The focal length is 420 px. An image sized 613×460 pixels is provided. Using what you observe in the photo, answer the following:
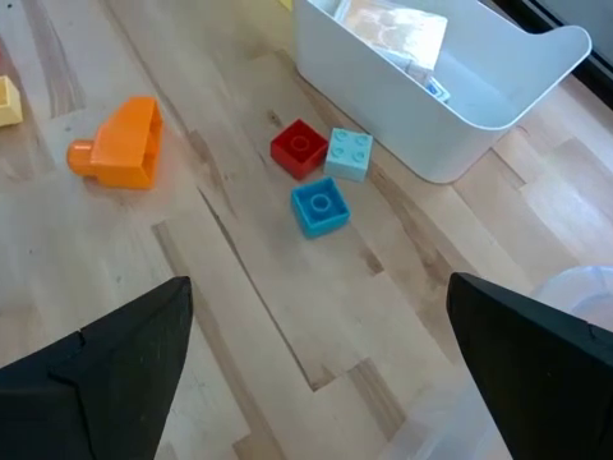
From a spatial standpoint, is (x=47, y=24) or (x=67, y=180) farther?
(x=47, y=24)

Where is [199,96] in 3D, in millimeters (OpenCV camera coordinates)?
(-91, -114, 350)

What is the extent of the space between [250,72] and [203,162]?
4.04 inches

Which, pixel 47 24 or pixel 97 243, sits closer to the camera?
pixel 97 243

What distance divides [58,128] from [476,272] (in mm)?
343

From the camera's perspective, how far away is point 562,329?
0.07 metres

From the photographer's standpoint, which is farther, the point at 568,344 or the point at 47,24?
the point at 47,24

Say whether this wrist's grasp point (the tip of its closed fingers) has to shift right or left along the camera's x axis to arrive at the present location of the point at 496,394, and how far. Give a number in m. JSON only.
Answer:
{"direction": "right", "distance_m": 0.034}

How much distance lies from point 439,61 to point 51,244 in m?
0.36

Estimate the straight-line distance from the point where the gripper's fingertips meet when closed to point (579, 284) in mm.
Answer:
93

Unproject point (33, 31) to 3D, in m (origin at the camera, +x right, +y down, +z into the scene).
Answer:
(-0.249, -0.182, 0.366)

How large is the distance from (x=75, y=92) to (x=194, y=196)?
0.478 feet

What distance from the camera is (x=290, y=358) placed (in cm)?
26.8

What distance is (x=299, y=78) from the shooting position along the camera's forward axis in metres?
0.37

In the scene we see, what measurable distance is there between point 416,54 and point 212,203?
19.9cm

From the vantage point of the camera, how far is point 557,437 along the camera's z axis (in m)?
0.07

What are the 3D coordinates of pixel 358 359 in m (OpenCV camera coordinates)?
(0.033, 0.084, 0.272)

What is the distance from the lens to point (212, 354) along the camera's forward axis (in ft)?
0.87

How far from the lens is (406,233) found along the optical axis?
314 millimetres

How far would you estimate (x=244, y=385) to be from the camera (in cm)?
25.9

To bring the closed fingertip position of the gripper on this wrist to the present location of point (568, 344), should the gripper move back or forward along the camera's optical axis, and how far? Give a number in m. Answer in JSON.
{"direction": "back", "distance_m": 0.040}

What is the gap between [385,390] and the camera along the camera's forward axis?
26.5cm

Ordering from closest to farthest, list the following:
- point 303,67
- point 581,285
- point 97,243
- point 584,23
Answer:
point 581,285
point 97,243
point 303,67
point 584,23

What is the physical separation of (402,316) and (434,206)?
0.09 meters

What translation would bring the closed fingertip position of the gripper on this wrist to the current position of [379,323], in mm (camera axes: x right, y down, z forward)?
(43, 45, 174)

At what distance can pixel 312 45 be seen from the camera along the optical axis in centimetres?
32.6

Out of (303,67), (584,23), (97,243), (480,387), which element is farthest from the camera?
(584,23)
